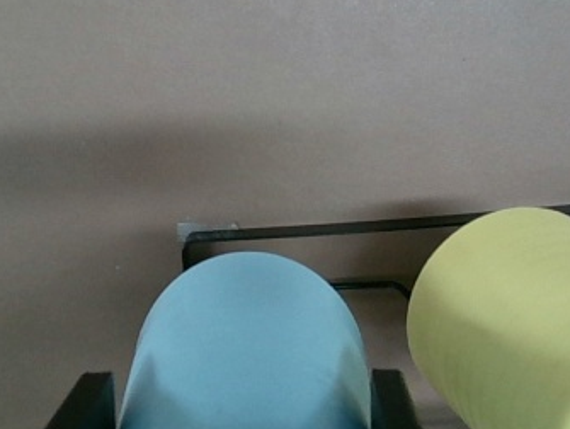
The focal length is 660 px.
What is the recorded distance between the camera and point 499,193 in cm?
30.8

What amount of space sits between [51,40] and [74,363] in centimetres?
15.0

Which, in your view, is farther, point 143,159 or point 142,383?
point 143,159

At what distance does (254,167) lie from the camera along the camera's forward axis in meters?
0.30

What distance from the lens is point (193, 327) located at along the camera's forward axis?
16.6cm

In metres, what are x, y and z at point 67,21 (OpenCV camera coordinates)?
(-0.095, -0.084, 0.280)

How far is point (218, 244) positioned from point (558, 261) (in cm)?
16.0

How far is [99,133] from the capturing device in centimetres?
29.3

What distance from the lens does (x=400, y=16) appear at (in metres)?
0.29

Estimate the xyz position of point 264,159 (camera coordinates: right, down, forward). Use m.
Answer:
(-0.009, -0.026, 0.299)

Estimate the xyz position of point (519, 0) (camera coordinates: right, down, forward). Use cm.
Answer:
(10.5, -9.6, 28.7)

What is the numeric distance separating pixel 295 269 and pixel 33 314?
172mm

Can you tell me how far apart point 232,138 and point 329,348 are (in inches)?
6.04

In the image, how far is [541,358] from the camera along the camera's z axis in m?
0.17

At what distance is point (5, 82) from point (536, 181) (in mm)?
245

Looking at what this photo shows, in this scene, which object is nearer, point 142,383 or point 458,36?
point 142,383

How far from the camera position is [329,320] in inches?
6.85

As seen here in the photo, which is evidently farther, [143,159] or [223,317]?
[143,159]

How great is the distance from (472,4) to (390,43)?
4.0 centimetres

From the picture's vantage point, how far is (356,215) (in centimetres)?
30.8

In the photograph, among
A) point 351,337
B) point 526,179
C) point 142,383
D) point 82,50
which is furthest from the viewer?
point 526,179

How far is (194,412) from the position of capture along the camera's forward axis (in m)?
0.13

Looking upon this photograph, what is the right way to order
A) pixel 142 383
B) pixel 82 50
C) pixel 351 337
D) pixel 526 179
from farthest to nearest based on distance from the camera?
pixel 526 179, pixel 82 50, pixel 351 337, pixel 142 383
